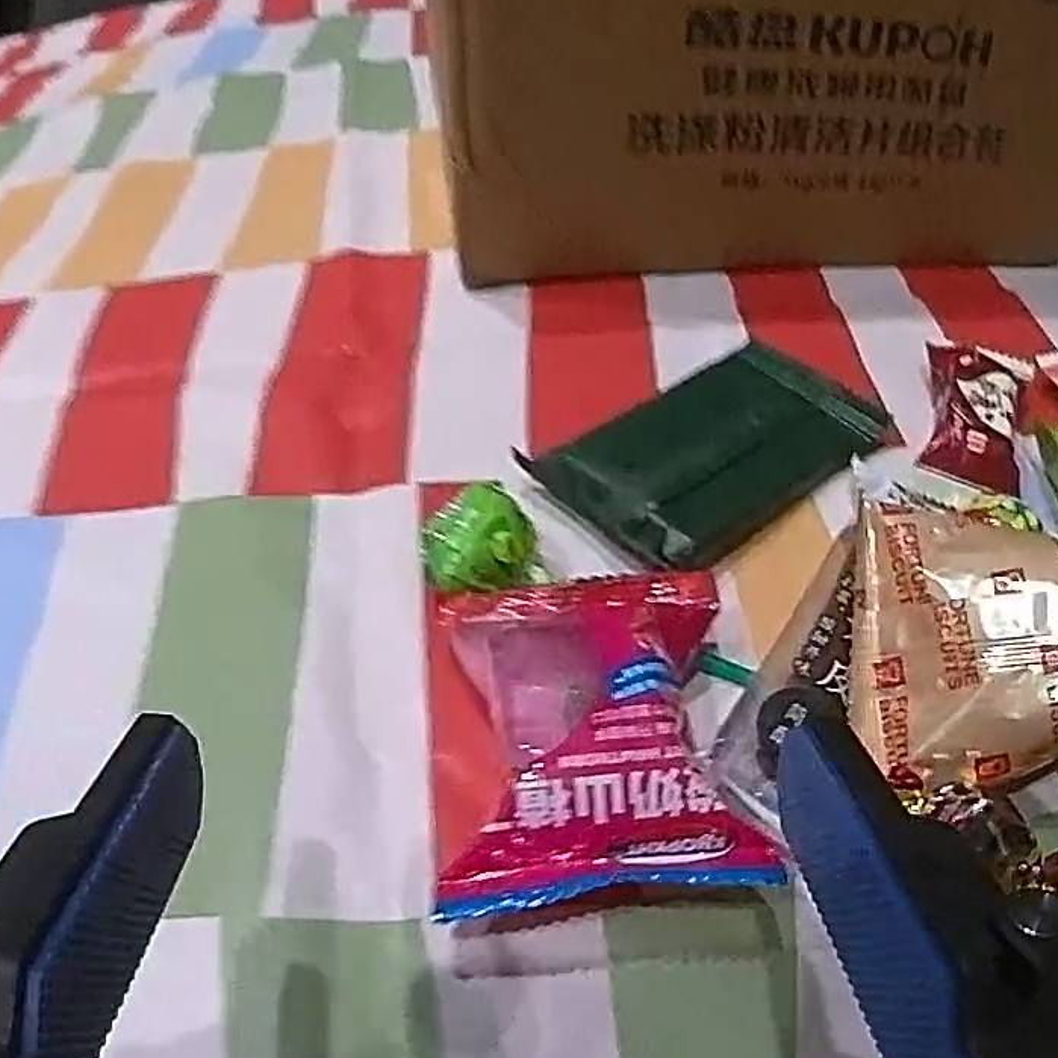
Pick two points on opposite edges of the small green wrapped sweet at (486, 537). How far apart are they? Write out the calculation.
Real span ≈ 2.5 cm
Endpoints: (421, 554), (537, 525)
Span in the image = √((537 - 421)² + (554 - 525)²) = 120 px
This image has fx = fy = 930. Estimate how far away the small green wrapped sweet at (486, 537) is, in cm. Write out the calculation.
Depth = focal length · real span / span in the image = 930 · 2.5 / 120 = 19.4 cm
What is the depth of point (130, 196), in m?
0.363
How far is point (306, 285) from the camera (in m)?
0.299
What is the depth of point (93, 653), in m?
0.195
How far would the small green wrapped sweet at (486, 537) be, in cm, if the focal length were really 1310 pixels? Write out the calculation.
Depth = focal length · real span / span in the image = 1310 · 2.5 / 120 = 27.3 cm
